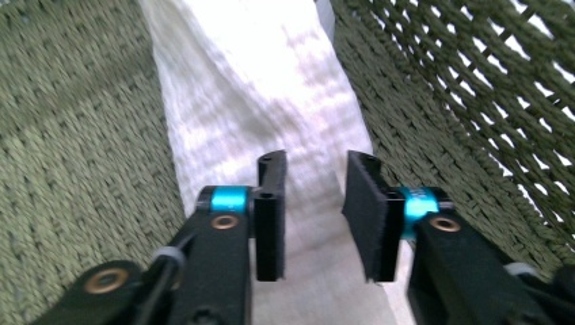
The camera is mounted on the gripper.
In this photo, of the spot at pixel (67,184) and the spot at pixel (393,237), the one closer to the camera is the spot at pixel (393,237).
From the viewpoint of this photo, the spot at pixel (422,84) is 15.2 cm away.
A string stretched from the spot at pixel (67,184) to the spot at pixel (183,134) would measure 6.4 cm.
